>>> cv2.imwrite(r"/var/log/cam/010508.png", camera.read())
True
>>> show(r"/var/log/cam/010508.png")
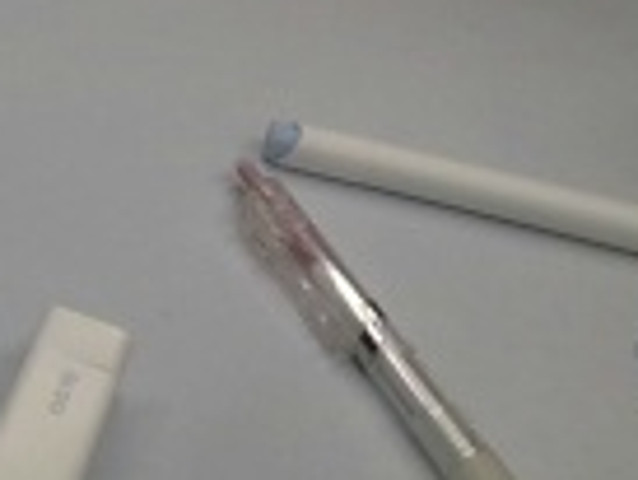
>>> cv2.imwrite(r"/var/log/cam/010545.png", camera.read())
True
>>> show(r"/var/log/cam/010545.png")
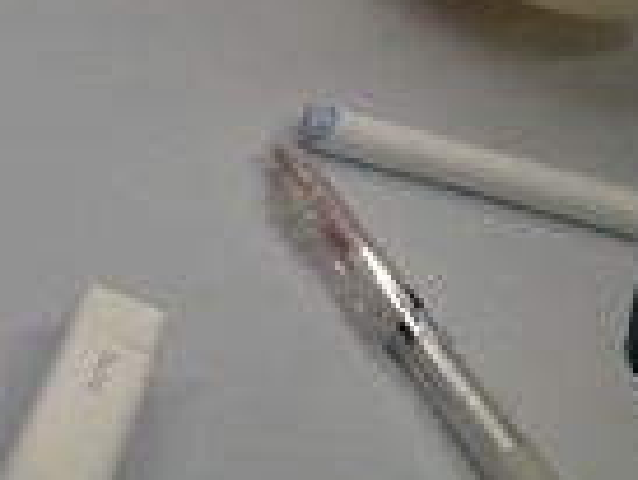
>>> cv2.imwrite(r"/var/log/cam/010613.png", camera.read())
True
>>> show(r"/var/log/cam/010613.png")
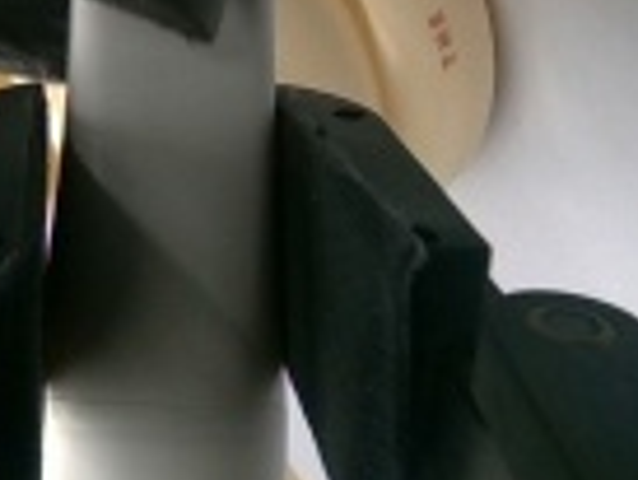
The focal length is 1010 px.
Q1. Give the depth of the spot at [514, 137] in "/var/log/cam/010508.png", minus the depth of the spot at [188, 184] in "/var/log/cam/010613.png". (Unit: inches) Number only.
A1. 9.7

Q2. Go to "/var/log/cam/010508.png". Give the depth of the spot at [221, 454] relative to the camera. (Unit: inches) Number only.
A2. 8.6

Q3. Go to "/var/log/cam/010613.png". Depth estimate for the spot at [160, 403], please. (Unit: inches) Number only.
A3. 3.4

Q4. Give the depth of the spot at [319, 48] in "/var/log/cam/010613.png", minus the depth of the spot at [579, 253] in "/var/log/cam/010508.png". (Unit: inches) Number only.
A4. -4.2

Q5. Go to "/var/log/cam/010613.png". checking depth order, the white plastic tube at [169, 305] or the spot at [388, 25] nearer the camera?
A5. white plastic tube at [169, 305]

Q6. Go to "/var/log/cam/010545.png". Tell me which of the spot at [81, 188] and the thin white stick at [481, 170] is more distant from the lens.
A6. thin white stick at [481, 170]

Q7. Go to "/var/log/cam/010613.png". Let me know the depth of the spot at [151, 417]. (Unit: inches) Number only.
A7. 3.4

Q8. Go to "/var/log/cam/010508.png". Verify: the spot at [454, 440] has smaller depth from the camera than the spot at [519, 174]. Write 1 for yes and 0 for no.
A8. 1

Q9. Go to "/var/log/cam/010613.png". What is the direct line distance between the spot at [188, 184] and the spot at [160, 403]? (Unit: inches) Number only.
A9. 0.7

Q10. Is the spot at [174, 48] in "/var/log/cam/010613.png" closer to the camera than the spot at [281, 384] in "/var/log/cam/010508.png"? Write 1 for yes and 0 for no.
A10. 1

